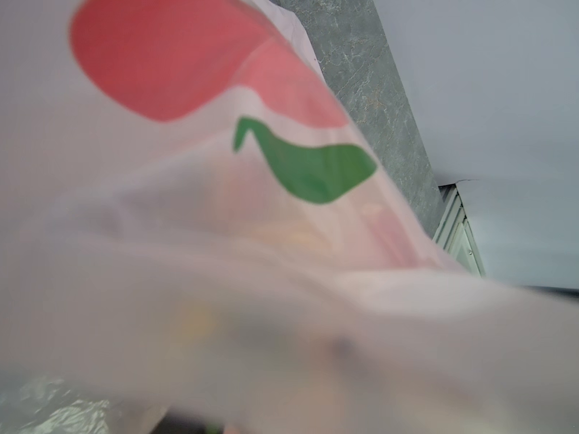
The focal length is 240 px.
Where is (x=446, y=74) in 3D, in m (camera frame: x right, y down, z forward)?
(0.257, -0.220, 0.411)

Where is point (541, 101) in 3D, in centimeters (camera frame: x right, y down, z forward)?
(37.2, -16.1, 37.9)

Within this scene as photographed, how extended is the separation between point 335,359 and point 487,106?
448 millimetres

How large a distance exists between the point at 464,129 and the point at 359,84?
24.1cm

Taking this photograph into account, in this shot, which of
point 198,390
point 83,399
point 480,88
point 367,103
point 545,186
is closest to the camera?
point 198,390

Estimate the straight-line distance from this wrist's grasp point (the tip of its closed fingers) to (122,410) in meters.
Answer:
0.14

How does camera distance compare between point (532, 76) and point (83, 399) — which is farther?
point (532, 76)

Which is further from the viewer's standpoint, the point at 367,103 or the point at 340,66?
the point at 367,103

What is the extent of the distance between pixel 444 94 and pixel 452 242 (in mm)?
265

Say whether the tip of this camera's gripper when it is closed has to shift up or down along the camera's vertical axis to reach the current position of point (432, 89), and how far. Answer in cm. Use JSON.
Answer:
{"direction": "up", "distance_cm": 25.6}

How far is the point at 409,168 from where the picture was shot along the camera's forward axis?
421mm

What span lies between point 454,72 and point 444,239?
27.4 centimetres

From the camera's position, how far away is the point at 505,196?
1.633ft

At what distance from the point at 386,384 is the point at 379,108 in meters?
0.34

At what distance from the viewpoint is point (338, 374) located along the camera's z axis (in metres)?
0.23

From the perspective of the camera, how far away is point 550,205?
0.47m

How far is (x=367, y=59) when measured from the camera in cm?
36.3

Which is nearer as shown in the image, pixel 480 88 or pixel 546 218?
pixel 480 88

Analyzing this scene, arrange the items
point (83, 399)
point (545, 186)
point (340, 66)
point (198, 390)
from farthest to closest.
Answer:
point (545, 186), point (340, 66), point (83, 399), point (198, 390)

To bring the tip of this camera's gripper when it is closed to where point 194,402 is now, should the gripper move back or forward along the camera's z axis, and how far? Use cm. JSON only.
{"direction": "back", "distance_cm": 3.2}

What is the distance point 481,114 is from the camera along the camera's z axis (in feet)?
1.40

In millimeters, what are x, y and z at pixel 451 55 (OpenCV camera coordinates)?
(253, -239, 394)

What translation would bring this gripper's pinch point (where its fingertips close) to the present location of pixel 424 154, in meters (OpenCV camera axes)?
(0.253, -0.157, 0.367)

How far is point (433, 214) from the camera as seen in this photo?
464 millimetres

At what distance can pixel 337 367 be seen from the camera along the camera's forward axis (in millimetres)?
227

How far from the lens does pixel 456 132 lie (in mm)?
462
